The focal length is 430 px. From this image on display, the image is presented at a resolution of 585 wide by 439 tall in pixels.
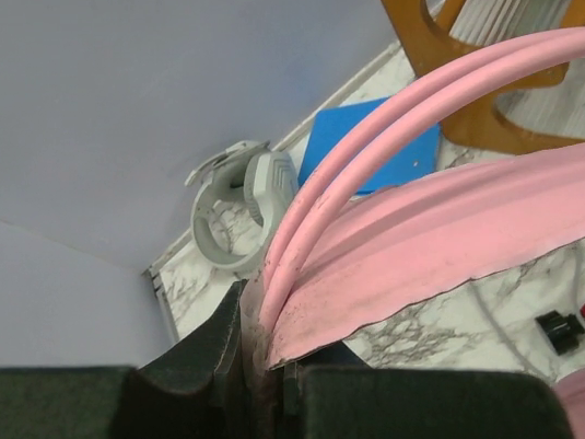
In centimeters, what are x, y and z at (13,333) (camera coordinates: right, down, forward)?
(-35.4, 14.4, 53.2)

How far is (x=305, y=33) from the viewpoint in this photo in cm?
65.1

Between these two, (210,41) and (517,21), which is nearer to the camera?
(517,21)

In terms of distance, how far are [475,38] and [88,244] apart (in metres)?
0.67

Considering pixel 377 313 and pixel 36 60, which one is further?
pixel 36 60

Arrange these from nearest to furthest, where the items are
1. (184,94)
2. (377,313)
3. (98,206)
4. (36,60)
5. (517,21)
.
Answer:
1. (377,313)
2. (517,21)
3. (36,60)
4. (184,94)
5. (98,206)

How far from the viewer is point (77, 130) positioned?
60.6cm

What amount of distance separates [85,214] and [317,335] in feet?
2.33

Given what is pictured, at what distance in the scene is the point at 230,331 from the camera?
95mm

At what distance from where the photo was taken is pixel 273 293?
99 millimetres

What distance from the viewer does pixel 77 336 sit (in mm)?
606

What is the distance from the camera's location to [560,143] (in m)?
0.47

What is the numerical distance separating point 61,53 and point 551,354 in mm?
651

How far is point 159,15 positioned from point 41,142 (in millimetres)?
240

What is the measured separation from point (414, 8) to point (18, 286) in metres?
0.60

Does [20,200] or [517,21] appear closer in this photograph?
[517,21]

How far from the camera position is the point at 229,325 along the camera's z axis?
9.8 cm

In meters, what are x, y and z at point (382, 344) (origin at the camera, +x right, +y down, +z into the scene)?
(0.110, 0.153, 0.519)

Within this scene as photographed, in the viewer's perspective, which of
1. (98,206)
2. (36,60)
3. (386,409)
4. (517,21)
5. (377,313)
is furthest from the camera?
(98,206)

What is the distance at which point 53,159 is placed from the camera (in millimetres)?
618

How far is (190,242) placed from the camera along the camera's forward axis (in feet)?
2.59

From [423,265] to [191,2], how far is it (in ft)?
1.85

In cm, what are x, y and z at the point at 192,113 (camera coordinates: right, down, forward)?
(-15.3, -16.2, 66.3)
